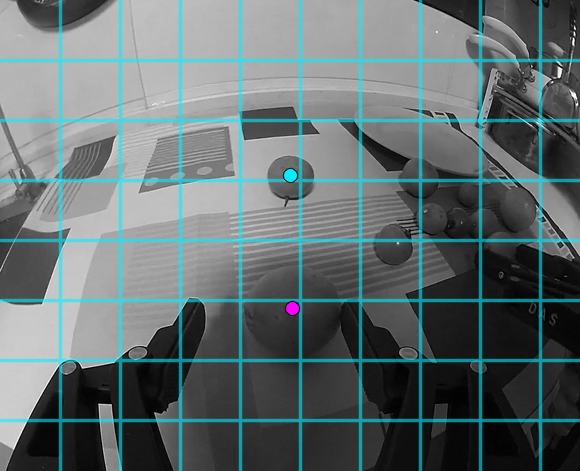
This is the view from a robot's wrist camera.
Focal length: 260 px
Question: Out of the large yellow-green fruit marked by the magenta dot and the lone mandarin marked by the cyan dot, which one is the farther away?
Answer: The lone mandarin.

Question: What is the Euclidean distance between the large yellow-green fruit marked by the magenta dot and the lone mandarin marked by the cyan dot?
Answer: 5.2 in.

